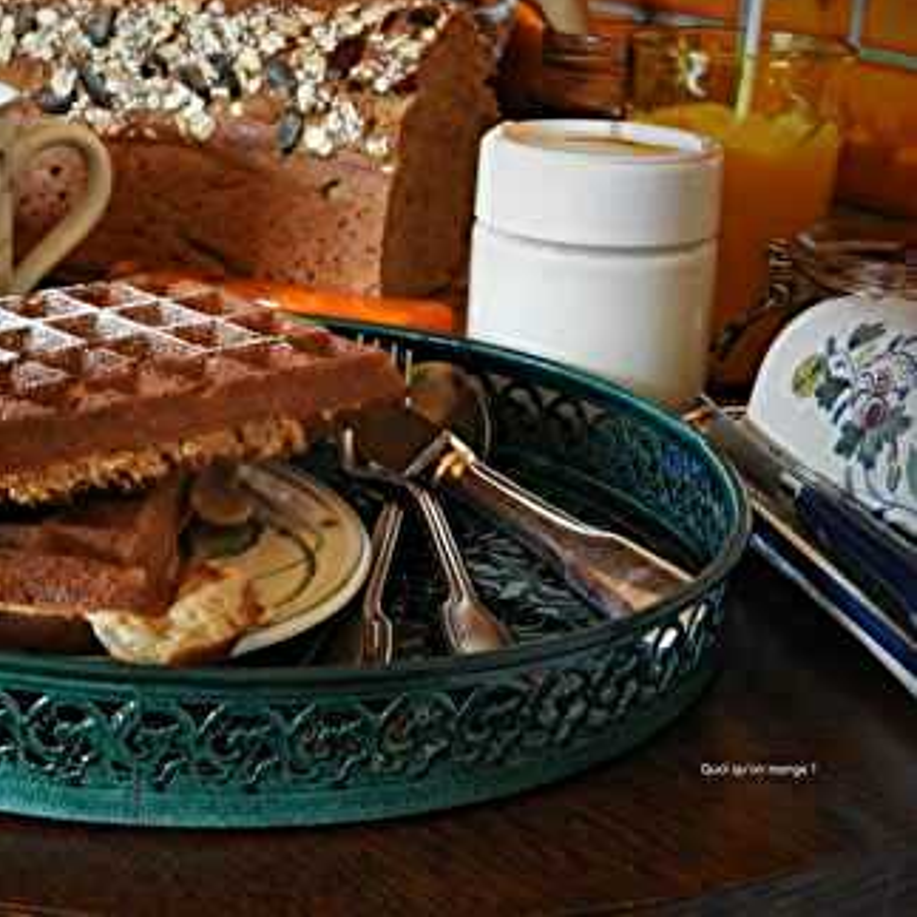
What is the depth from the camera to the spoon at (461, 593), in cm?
93.7
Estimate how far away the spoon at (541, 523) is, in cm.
90.1
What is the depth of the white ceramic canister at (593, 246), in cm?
98.6
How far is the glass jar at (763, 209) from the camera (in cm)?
107.8
